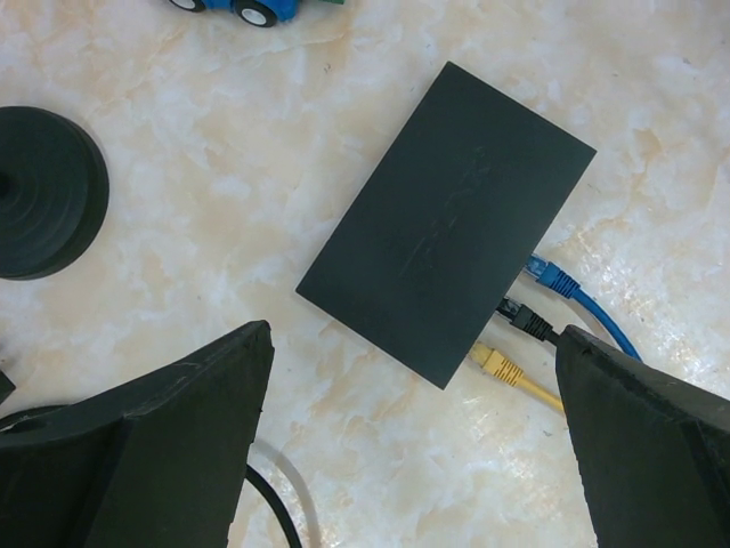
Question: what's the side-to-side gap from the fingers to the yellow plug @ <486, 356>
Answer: From here, 44 mm to the right.

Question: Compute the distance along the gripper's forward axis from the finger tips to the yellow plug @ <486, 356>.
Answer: 62 mm ahead.

